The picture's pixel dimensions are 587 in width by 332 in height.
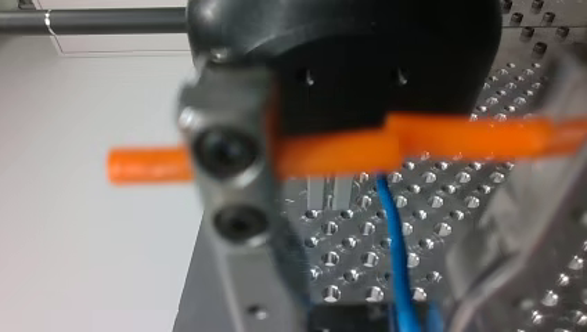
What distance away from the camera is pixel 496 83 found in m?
0.325

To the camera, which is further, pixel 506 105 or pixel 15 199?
pixel 15 199

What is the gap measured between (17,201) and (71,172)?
15.5 cm

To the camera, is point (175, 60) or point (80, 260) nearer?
point (80, 260)

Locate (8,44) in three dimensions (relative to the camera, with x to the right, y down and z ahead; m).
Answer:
(-1.267, -0.588, 1.838)

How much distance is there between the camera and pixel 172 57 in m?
1.729

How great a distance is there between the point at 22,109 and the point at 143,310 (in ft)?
3.322

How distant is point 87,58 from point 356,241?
184.4cm

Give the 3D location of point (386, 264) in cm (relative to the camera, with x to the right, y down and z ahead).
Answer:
(4.5, 4.3, 21.2)

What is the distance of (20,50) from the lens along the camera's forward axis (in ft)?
5.912

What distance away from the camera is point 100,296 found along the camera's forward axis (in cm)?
93.3

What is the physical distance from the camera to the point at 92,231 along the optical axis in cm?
106.7

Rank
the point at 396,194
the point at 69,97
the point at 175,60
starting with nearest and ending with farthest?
1. the point at 396,194
2. the point at 69,97
3. the point at 175,60

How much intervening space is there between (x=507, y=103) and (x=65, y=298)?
0.971 meters

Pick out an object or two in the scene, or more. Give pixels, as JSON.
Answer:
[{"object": "orange bar", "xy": [428, 141]}]

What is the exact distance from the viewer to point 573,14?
40.7cm

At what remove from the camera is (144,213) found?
110.0cm

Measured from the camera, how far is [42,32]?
51.5cm
